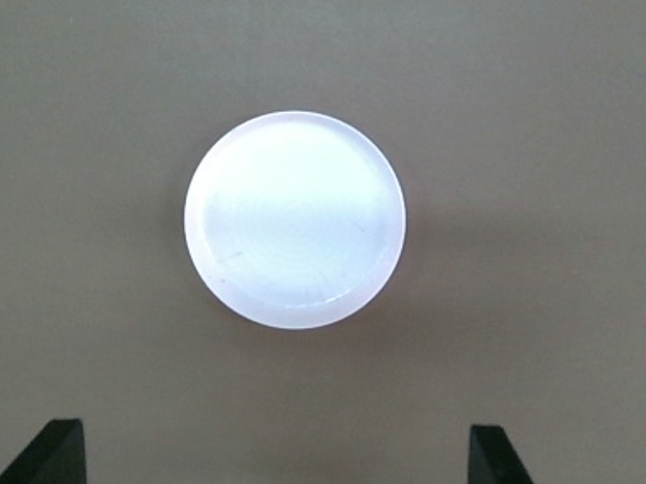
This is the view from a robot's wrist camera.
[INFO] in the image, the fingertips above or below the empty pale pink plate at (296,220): below
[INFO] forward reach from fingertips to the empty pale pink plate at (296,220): 39 centimeters
